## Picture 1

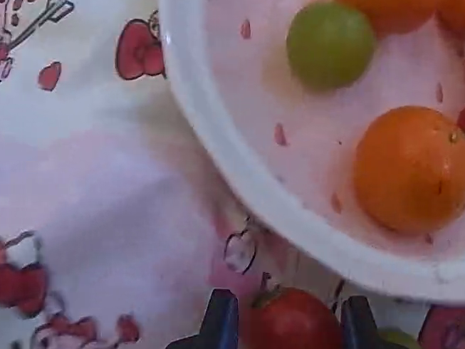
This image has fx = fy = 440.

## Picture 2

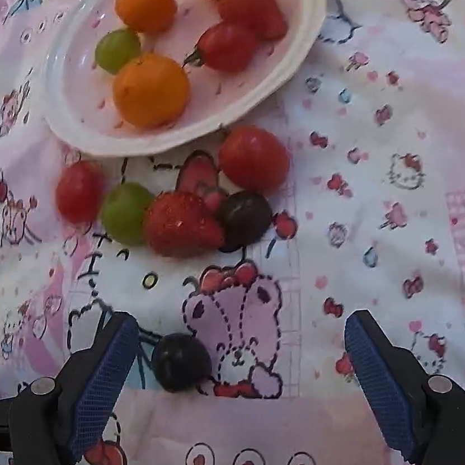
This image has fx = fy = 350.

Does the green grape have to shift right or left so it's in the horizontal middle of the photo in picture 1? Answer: left
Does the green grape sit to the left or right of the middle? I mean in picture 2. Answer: left
